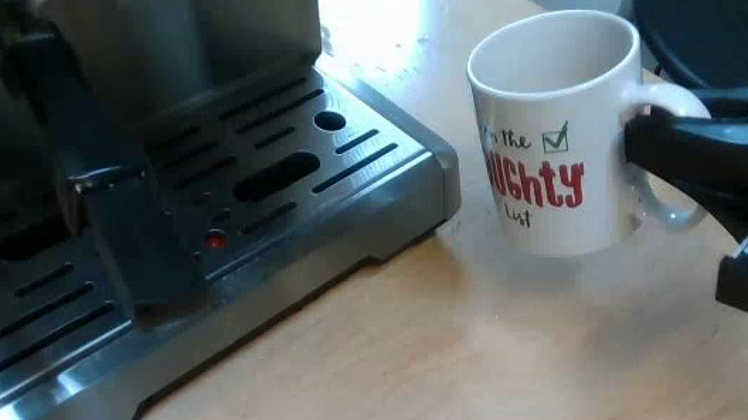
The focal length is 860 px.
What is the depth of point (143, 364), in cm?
38.9
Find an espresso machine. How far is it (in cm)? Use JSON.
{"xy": [189, 178], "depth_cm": 45.4}
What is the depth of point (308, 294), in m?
0.490
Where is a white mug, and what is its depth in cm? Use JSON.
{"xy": [547, 108], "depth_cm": 36.8}
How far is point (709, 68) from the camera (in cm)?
105.4
